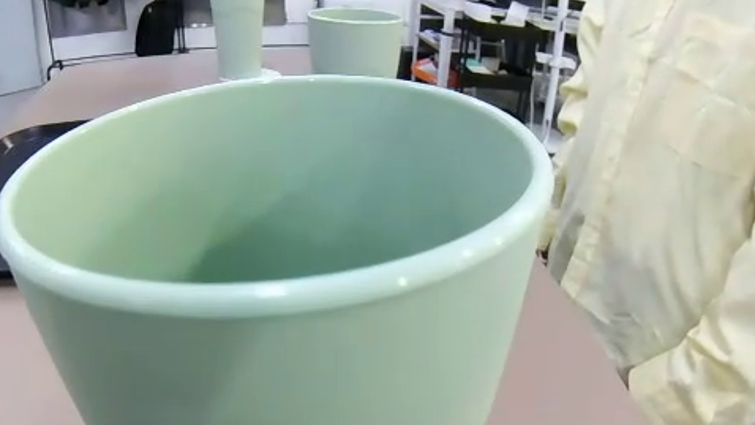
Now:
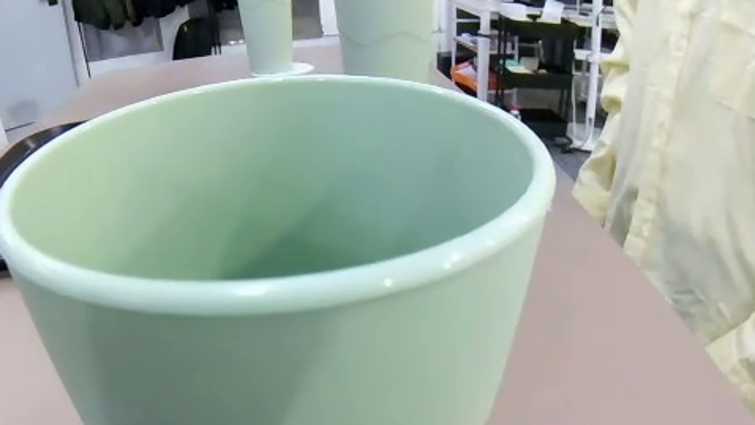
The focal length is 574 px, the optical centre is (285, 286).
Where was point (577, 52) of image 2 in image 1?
[538, 56]
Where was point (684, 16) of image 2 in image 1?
[643, 59]
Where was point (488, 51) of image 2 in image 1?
[450, 49]
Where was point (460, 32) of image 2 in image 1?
[423, 28]
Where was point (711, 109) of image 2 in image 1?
[659, 150]
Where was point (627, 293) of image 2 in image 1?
[562, 328]
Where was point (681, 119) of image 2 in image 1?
[630, 155]
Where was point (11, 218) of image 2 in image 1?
on the gripper
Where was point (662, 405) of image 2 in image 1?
out of view
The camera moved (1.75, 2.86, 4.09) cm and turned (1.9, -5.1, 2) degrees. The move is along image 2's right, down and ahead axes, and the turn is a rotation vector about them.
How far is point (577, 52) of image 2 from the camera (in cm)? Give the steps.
In image 1: (538, 56)
Lens distortion: too large to triangulate
Estimated depth ≈ 257.1 cm
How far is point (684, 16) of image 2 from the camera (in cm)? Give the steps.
In image 1: (643, 59)
Lens distortion: too large to triangulate
Estimated depth ≈ 42.4 cm
